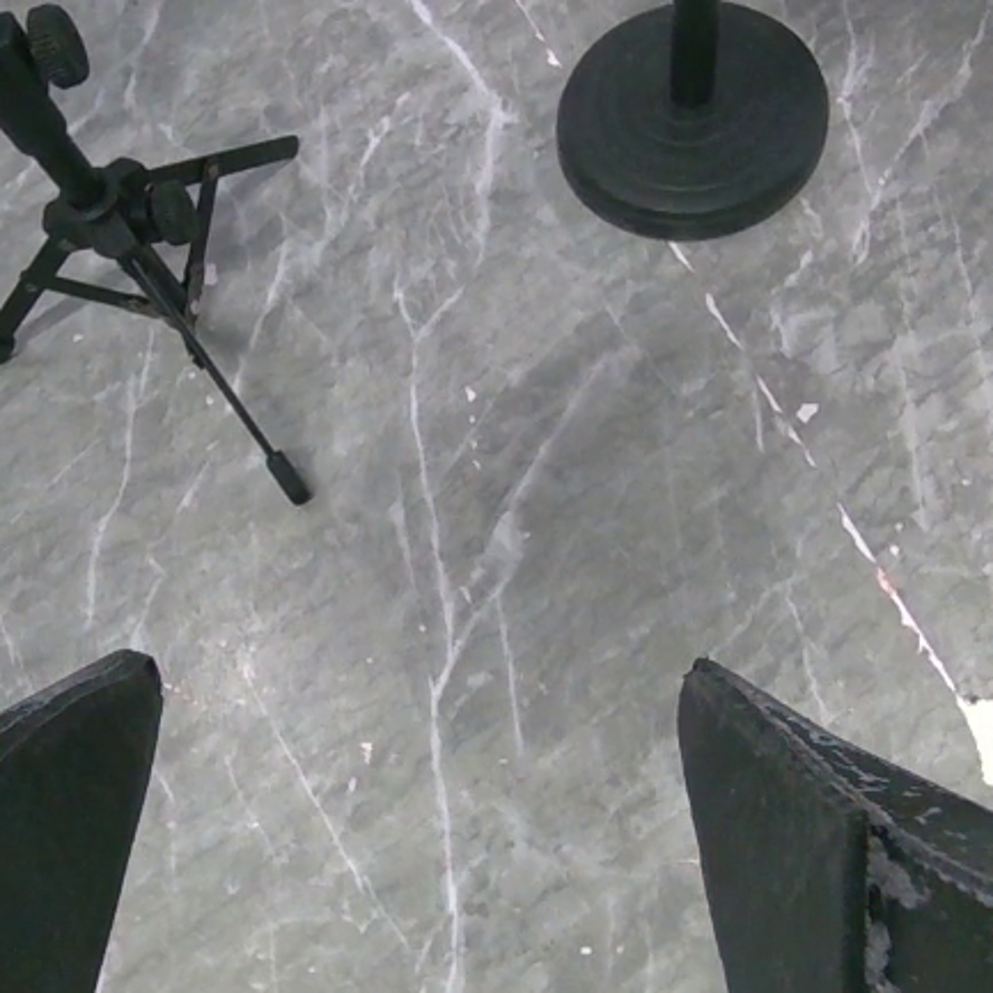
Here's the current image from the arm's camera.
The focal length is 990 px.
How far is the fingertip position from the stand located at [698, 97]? approx. 329 millimeters
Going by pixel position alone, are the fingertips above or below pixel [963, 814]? above
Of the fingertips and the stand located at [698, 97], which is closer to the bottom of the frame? the fingertips
